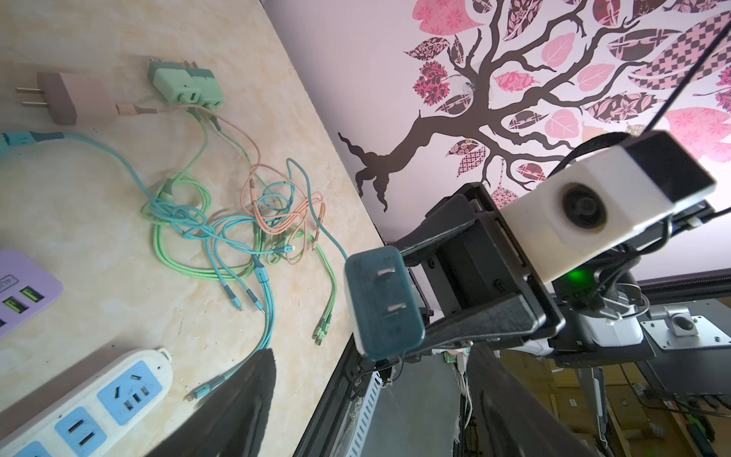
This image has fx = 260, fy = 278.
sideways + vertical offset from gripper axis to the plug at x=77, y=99 Left: 28.5 cm and up: 7.2 cm.
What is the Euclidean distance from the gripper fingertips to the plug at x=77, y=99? 36.4 cm.
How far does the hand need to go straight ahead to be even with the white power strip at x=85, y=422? 5.2 cm.
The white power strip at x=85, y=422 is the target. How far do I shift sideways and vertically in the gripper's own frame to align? Left: 22.0 cm and down: 13.5 cm.
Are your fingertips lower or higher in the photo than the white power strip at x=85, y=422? Higher.
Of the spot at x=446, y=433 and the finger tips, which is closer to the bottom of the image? The spot at x=446, y=433.
